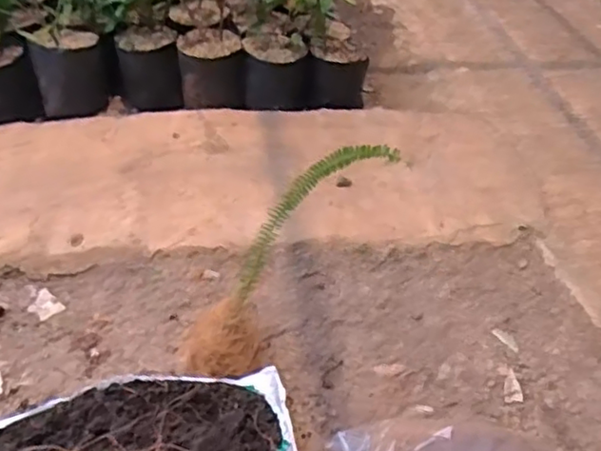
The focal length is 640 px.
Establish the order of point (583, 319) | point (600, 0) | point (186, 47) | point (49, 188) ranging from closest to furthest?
point (583, 319)
point (49, 188)
point (186, 47)
point (600, 0)

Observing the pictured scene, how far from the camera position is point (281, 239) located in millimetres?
1183

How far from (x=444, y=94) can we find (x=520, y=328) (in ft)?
2.553

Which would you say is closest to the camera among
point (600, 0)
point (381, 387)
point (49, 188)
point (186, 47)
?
point (381, 387)

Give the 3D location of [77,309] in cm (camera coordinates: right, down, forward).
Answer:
(-37.2, 14.0, 108.5)

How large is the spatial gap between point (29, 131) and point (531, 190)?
3.498ft

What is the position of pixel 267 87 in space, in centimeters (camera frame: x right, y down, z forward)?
(-7.6, -32.2, 149.9)

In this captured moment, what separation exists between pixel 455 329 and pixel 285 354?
0.970ft

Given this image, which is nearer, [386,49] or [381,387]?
[381,387]

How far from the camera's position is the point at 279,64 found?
1.473m

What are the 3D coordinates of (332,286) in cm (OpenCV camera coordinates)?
(5.6, 10.8, 112.8)

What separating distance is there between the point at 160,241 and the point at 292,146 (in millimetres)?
376

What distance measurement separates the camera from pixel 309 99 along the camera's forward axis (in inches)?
60.26

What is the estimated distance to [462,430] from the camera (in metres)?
0.755

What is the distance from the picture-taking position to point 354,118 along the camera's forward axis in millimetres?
1521

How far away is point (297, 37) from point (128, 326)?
817 mm

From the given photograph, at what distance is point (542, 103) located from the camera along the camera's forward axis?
1.651 metres

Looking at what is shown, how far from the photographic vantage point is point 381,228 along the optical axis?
4.051 feet

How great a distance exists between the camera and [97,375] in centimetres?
98.0

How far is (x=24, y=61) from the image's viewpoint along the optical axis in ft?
4.722

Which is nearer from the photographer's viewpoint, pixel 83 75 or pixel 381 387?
pixel 381 387

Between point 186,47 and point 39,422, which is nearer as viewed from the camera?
point 39,422

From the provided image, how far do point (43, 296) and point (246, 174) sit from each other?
0.445 meters
